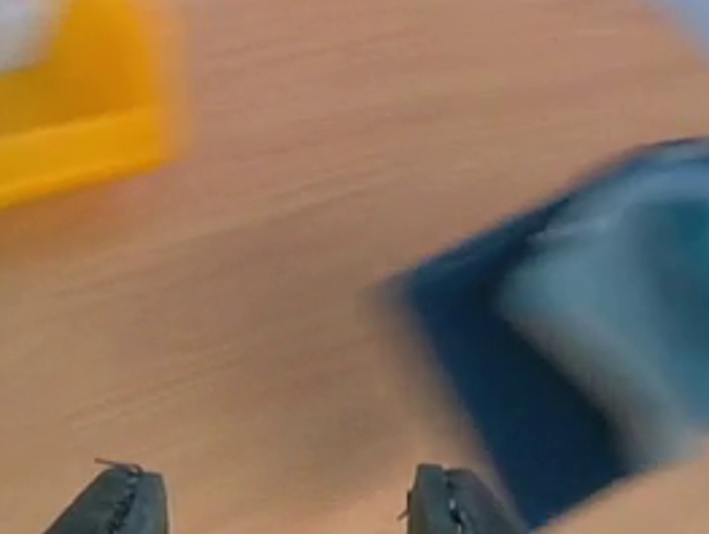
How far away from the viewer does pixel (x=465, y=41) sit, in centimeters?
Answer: That's 69.6 centimeters.
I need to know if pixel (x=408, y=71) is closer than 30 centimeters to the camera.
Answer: no
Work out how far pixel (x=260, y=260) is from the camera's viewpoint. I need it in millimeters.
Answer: Roughly 502 millimeters from the viewpoint.
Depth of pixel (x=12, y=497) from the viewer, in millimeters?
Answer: The camera is 382 millimeters from pixel (x=12, y=497).
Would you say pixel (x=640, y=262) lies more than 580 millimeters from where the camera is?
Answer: no
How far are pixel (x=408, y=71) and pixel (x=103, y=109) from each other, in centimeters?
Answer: About 22.7 centimeters, straight-line.
